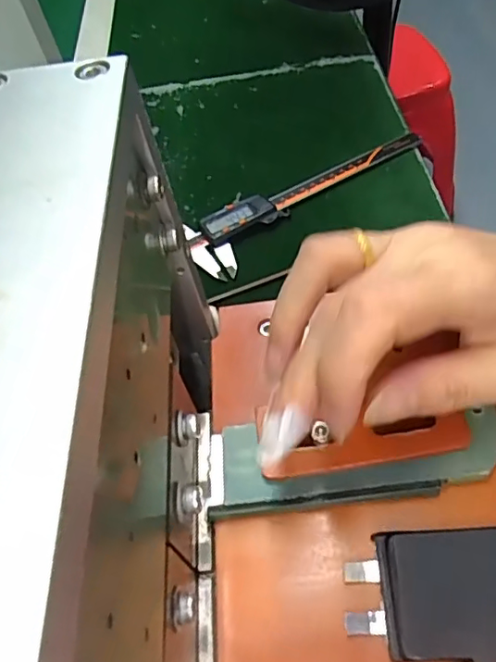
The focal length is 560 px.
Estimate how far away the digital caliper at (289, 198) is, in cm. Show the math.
Edge pixels: (209, 274), (409, 132)
Physical span ≈ 20.7 cm
Span in pixels = √((409 - 209)² + (274 - 132)²) = 245 px
Depth = focal length × physical span / span in pixels = 560 × 20.7 / 245 = 47.3 cm
